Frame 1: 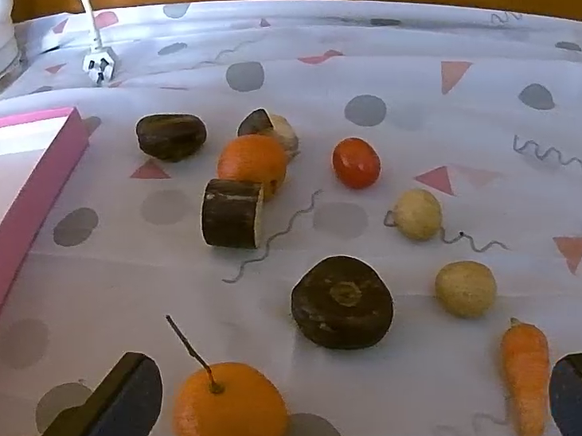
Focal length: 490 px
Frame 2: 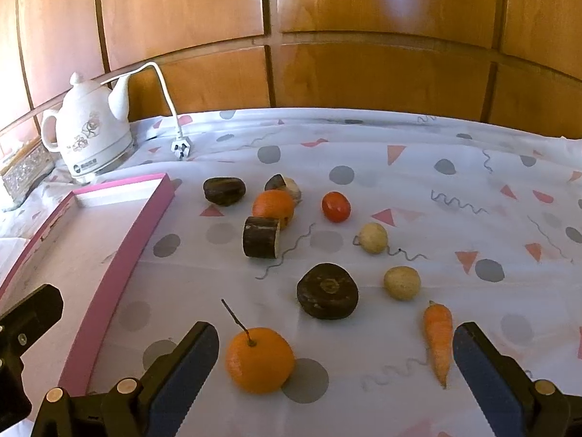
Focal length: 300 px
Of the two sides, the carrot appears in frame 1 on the right.
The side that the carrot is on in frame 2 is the right.
